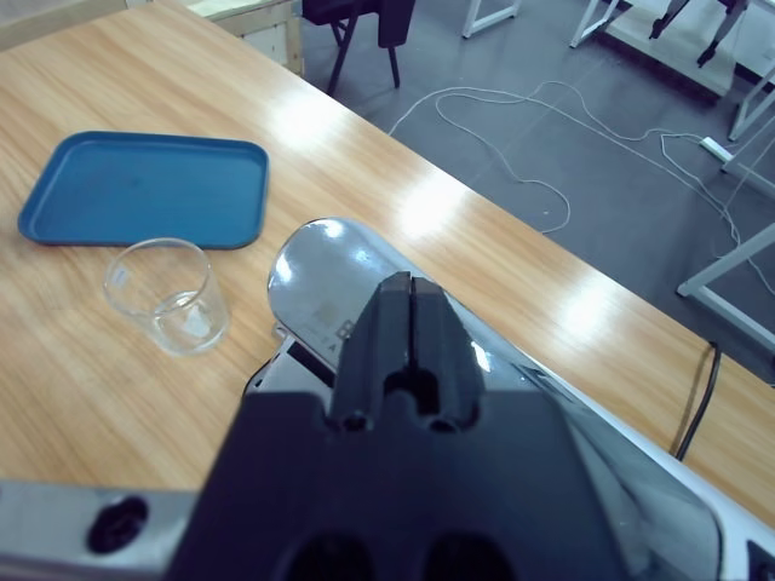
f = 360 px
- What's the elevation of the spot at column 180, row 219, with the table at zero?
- 0.0 in
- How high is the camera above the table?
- 13.1 in
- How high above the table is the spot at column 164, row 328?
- 1.8 in
